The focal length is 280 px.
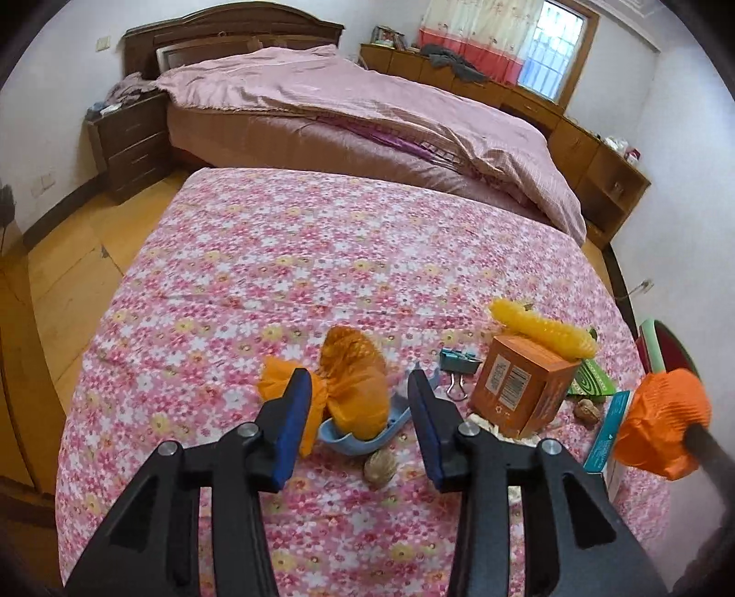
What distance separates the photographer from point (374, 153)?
2.348 ft

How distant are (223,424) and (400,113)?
0.887 metres

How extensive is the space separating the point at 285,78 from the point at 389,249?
1365mm

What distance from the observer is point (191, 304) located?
171mm

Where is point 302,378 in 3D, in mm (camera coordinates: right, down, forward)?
(-24, 29, 105)

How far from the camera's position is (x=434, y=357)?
183 millimetres

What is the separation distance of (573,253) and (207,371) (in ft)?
1.524

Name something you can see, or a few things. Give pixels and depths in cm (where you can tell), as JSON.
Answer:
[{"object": "orange net bag", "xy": [354, 391]}, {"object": "yellow foam sleeve", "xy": [542, 329], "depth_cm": 14.6}, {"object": "blue dish", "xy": [361, 446], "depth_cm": 12.4}]

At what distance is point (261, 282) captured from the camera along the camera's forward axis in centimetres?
19.5

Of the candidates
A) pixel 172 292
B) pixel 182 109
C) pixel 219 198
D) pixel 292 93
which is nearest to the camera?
pixel 172 292

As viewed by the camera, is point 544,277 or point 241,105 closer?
point 544,277

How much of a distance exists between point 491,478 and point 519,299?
0.720ft

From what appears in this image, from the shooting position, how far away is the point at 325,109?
73.4 cm

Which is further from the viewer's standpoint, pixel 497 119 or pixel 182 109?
pixel 497 119

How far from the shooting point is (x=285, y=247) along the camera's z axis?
0.221 meters

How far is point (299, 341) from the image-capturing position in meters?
0.172

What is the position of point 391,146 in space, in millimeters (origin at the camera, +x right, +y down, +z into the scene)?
(77, -445, 713)

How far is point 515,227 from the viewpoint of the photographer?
0.325 m
